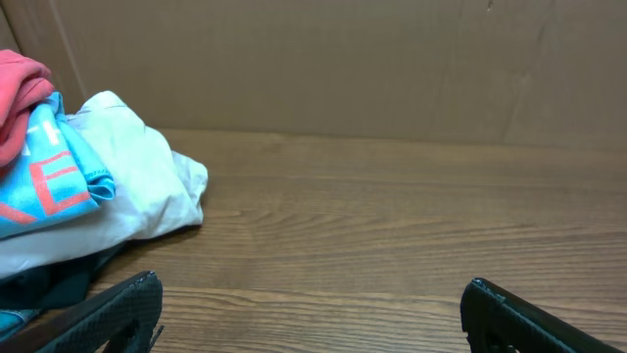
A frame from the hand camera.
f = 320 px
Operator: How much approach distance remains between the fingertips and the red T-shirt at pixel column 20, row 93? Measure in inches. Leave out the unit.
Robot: 8.2
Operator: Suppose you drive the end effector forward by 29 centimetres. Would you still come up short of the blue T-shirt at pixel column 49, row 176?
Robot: Nope
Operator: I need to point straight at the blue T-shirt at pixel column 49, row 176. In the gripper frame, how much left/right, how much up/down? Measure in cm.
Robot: 20.0 left and 3.2 down
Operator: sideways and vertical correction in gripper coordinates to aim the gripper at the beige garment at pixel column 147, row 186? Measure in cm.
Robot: 16.7 left and 7.6 down
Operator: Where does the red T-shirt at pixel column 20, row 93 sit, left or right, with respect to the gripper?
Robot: left
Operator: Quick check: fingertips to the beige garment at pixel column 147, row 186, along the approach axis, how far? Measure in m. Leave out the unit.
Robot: 0.209
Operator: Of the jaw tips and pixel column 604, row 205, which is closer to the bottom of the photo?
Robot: The jaw tips
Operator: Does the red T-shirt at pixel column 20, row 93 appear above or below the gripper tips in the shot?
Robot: Above
